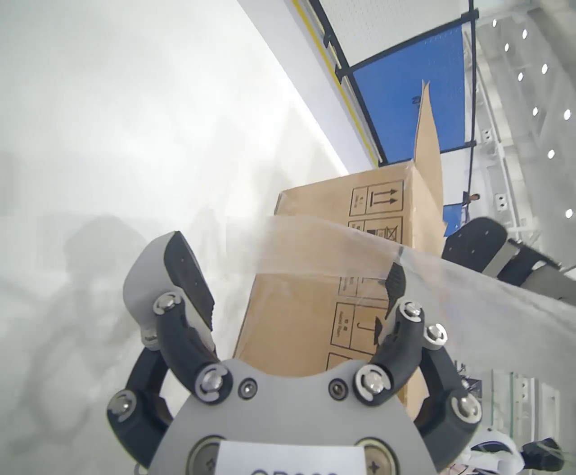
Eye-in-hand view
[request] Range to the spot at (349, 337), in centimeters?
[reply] 15.8 centimeters
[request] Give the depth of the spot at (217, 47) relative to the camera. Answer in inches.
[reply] 8.6 inches
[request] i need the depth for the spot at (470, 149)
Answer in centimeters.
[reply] 253.8 centimeters
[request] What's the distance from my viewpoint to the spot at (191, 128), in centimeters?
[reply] 19.5 centimeters
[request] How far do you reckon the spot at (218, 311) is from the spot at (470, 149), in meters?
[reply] 3.438 meters
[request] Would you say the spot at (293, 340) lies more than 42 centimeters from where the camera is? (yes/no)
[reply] No
